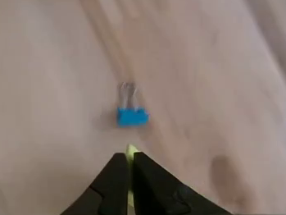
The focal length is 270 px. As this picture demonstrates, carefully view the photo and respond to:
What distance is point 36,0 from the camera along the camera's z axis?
0.144 m

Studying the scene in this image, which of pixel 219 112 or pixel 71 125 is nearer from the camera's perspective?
pixel 71 125

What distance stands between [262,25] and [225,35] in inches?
1.06

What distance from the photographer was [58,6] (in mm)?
146

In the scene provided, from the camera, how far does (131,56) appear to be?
0.497 ft

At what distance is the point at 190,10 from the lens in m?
0.168

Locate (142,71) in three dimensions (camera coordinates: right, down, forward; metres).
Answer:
(-0.001, -0.020, 0.151)

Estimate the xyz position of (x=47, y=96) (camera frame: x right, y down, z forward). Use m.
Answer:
(-0.050, -0.006, 0.134)

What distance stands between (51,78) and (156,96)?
58mm

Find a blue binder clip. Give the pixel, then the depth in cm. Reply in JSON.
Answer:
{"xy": [132, 117], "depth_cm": 13.9}

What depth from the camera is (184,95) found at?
155 mm

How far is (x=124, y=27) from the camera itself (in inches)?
6.07

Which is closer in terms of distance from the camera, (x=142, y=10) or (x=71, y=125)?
(x=71, y=125)

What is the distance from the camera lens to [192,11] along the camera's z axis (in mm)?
168

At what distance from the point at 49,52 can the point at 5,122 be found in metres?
0.044

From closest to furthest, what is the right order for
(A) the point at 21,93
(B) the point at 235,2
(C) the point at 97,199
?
(C) the point at 97,199
(A) the point at 21,93
(B) the point at 235,2

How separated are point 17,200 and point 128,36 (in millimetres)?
106

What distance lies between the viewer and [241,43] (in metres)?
0.172
